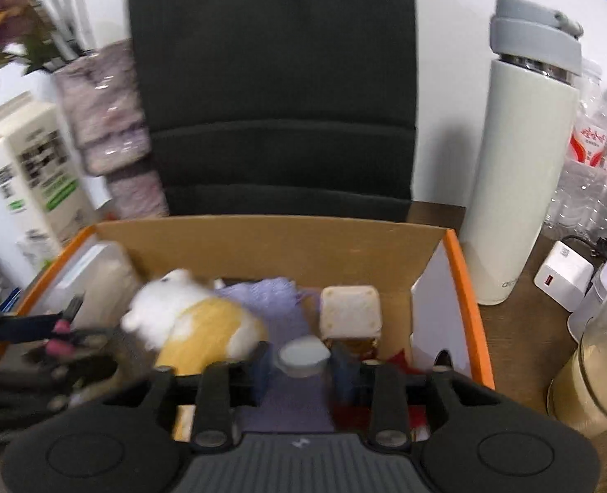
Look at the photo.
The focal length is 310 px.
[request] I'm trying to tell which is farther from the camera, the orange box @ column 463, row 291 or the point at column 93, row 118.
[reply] point at column 93, row 118
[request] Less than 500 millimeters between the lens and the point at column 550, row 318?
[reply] yes
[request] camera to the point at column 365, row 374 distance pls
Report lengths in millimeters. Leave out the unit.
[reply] 92
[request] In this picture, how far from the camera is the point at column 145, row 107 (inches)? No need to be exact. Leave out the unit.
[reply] 10
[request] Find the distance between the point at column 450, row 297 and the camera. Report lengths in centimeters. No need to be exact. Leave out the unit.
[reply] 17
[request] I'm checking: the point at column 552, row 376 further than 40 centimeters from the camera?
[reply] no
